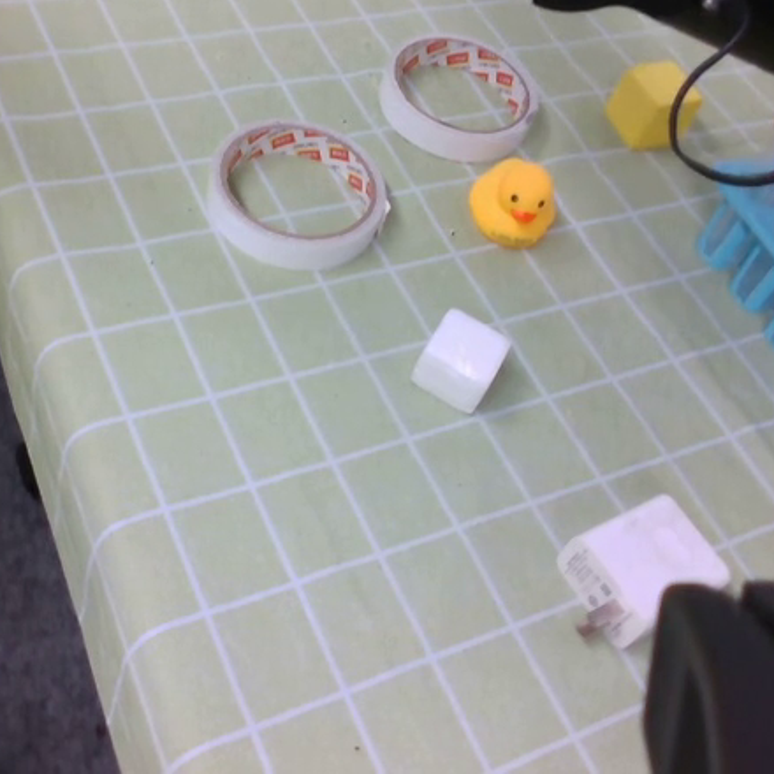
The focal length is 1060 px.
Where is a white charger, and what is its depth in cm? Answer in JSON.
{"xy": [644, 565], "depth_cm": 45.2}
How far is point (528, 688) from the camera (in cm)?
43.7
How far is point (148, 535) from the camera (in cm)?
44.5
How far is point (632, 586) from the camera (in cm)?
44.4
